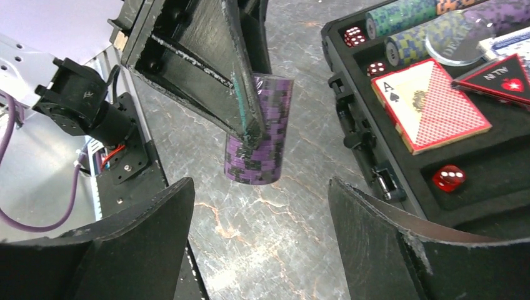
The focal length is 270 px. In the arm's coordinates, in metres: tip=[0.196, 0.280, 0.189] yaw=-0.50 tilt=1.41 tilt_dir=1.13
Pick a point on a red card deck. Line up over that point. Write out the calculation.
Red card deck: pixel (437, 117)
Where the gripper would land: (314, 241)
Offset right in the picture: about 0.131 m
Offset up in the picture: about 0.086 m
Picture right, in the arm's axes = (cos(yaw), sin(yaw)) = (cos(-0.50), sin(-0.50)) = (0.878, -0.479)
Picture up, in the arm's axes = (-sin(yaw), cos(yaw)) = (0.479, 0.878)
Move = offset right * picture right + offset up * picture up = 0.131 * (0.878, -0.479) + 0.086 * (0.479, 0.878) = (0.156, 0.013) m
New position = tip + move = (0.196, 0.280) + (0.156, 0.013) = (0.352, 0.293) m
Distance to move = sqrt(0.156^2 + 0.013^2) = 0.157 m
Lined up before the move (within 0.02 m)? 0.157 >= 0.02, so no
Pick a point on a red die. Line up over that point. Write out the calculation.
Red die: pixel (449, 176)
Where the gripper would land: (314, 241)
Offset right in the picture: about 0.128 m
Offset up in the picture: about 0.035 m
Picture right, in the arm's axes = (cos(yaw), sin(yaw)) = (cos(-0.50), sin(-0.50)) = (0.878, -0.479)
Picture up, in the arm's axes = (-sin(yaw), cos(yaw)) = (0.479, 0.878)
Move = offset right * picture right + offset up * picture up = 0.128 * (0.878, -0.479) + 0.035 * (0.479, 0.878) = (0.129, -0.031) m
New position = tip + move = (0.196, 0.280) + (0.129, -0.031) = (0.325, 0.249) m
Distance to move = sqrt(0.129^2 + (-0.031)^2) = 0.133 m
Lined up before the move (within 0.02 m)? 0.133 >= 0.02, so no
